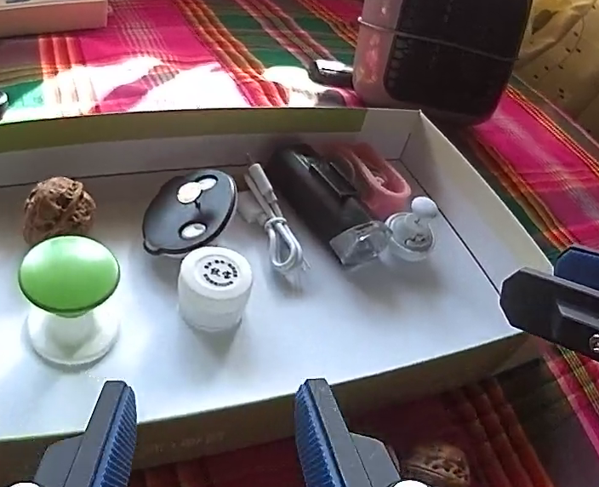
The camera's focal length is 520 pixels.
3D distance between the spot at column 60, row 78 and the spot at column 561, row 455	0.338 metres
the spot at column 101, row 287 depth from viewpoint	0.154 metres
depth reading for the spot at column 561, row 455	0.191 metres
